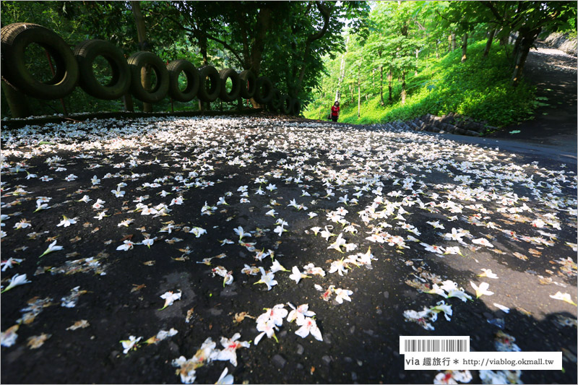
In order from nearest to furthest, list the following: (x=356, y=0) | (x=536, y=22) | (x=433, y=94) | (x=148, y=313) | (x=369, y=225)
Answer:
(x=148, y=313) < (x=369, y=225) < (x=536, y=22) < (x=356, y=0) < (x=433, y=94)

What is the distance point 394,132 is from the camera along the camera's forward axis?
12.6 m

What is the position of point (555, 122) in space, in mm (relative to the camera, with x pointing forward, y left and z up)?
(11289, -13400, 3518)

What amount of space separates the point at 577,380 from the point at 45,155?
777cm

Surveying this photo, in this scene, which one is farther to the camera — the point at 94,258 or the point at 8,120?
the point at 8,120

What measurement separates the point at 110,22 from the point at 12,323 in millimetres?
16976

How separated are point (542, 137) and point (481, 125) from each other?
2770 millimetres

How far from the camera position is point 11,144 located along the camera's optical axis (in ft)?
17.3

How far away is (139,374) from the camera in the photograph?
3.88 ft

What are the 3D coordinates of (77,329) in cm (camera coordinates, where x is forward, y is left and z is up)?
(138, 129, -84)

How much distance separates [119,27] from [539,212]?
19.1 meters

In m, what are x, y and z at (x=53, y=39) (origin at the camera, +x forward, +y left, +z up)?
(6.64, 6.96, 4.52)

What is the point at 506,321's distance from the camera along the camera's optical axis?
1.61 metres

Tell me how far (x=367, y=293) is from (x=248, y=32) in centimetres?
1858

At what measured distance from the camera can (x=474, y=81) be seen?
1588 centimetres

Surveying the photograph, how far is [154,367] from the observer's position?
122 cm

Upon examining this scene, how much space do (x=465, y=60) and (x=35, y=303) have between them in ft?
93.2

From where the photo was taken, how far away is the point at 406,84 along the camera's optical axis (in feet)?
96.2

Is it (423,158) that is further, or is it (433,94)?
(433,94)

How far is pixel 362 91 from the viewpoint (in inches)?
1612

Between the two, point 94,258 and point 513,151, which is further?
point 513,151

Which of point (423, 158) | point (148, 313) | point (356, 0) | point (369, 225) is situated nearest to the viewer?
point (148, 313)

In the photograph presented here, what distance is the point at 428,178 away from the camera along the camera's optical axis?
471 cm
